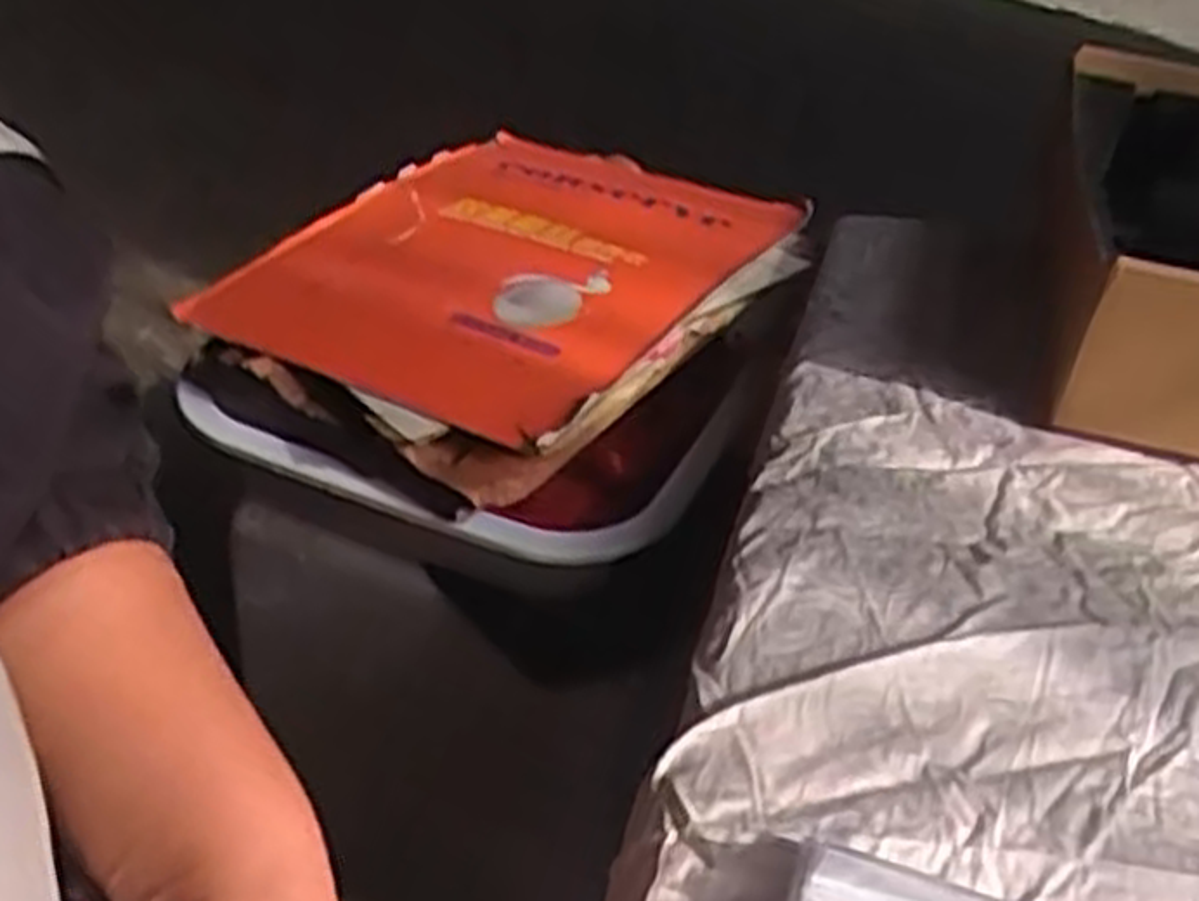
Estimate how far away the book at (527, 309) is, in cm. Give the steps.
Edge pixels: (173, 313), (808, 213)
Physical size ≈ 37.8 cm
Size in the image = √((808 - 173)² + (313 - 213)²) = 643 px
Focal length ≈ 1270 px
Depth = focal length × physical size / size in the image = 1270 × 37.8 / 643 = 74.7 cm
